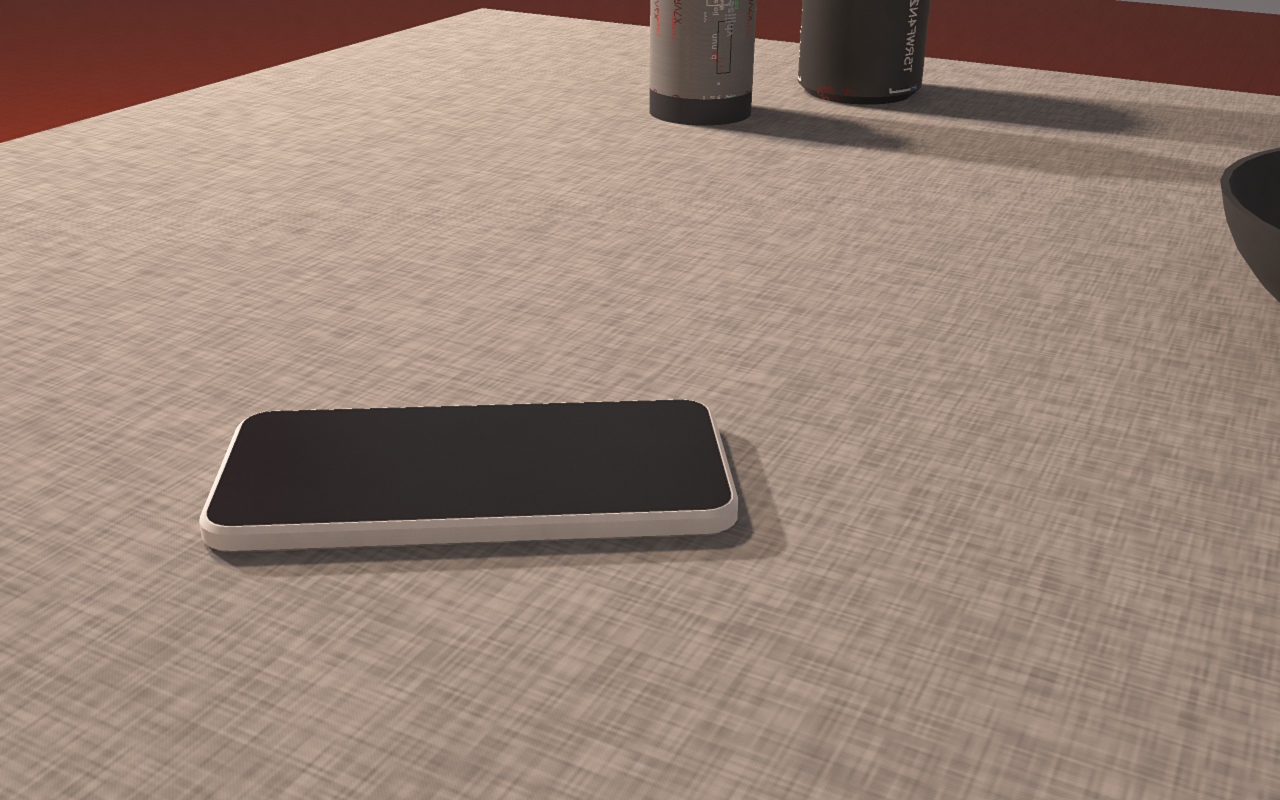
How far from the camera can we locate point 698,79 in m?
0.74

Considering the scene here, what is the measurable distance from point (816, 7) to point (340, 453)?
50.7 cm

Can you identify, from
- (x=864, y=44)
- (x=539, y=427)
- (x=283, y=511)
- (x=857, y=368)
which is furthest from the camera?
(x=864, y=44)

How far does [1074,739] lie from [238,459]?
0.24 m

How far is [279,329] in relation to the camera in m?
0.49

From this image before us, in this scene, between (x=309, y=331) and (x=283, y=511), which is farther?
(x=309, y=331)

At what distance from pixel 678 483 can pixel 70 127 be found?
1.703 ft

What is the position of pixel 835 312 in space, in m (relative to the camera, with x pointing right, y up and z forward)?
(0.075, 0.034, 0.506)

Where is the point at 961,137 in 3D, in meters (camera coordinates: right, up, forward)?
(0.178, 0.146, 0.733)

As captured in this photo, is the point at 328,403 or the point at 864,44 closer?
the point at 328,403

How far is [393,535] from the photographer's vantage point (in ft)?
1.16

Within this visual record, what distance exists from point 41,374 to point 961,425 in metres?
0.31

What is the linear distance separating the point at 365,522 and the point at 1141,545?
8.29 inches

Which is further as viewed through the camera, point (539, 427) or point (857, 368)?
point (857, 368)

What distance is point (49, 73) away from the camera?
3.65 metres

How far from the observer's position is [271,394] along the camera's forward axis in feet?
1.44

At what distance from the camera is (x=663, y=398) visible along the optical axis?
0.44 metres

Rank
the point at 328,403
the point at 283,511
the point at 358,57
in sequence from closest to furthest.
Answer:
the point at 283,511, the point at 328,403, the point at 358,57

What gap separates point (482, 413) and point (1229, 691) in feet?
0.73

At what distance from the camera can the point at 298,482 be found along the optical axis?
37.1cm

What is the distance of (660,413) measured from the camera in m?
0.41

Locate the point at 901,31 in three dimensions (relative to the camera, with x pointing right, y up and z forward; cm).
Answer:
(15.4, 21.7, 77.6)

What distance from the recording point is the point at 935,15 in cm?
455.5
